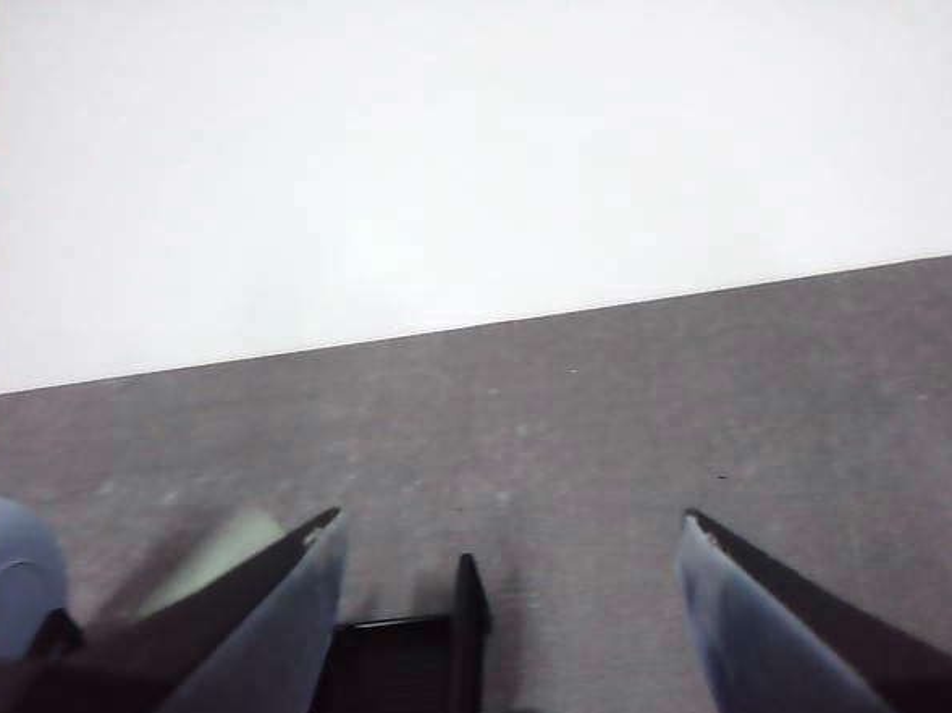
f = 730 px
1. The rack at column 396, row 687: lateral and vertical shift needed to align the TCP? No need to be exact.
80 millimeters to the left, 307 millimeters down
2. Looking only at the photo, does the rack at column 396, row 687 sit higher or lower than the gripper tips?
lower
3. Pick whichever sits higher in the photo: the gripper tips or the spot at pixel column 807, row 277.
the spot at pixel column 807, row 277
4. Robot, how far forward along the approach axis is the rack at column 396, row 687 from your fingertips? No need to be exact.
282 millimeters
